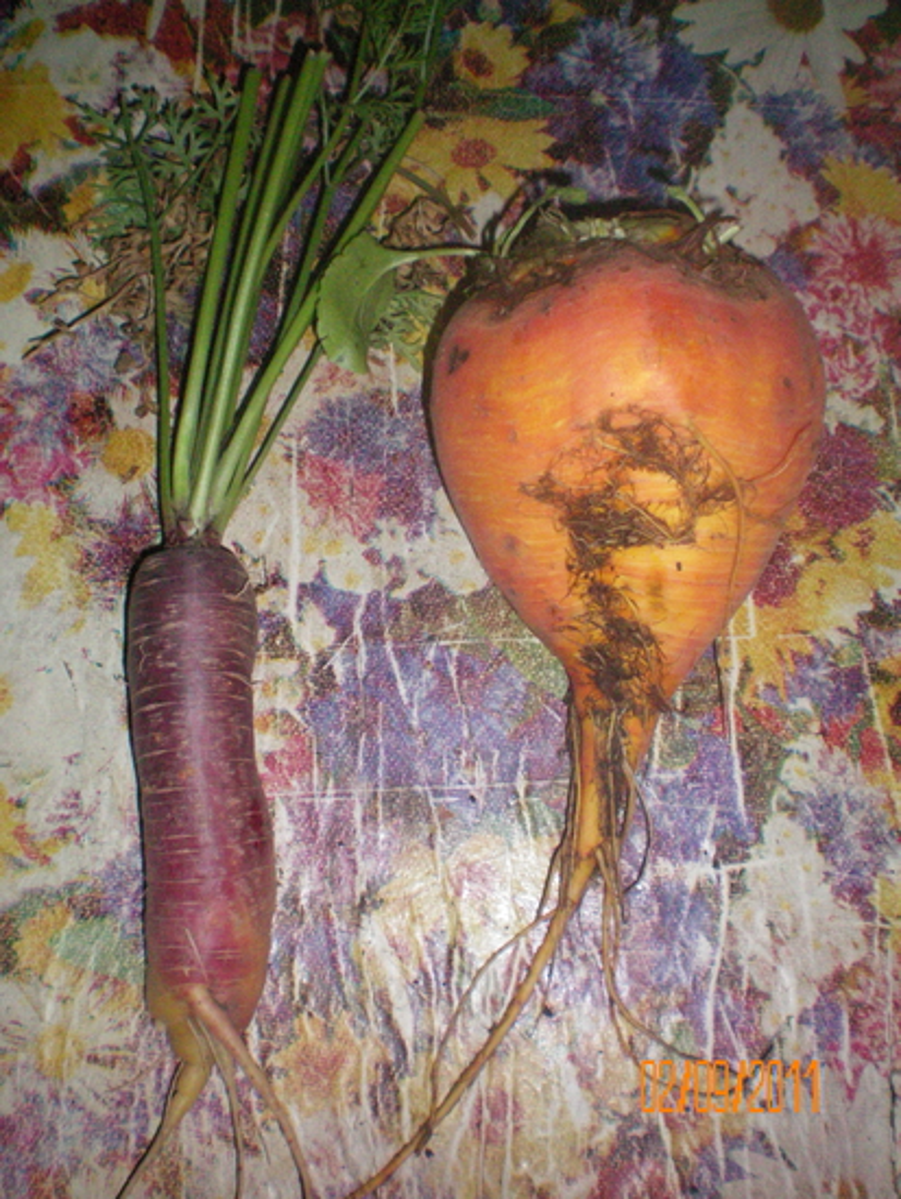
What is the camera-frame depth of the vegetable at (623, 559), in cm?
35.2
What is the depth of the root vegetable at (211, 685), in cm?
39.3
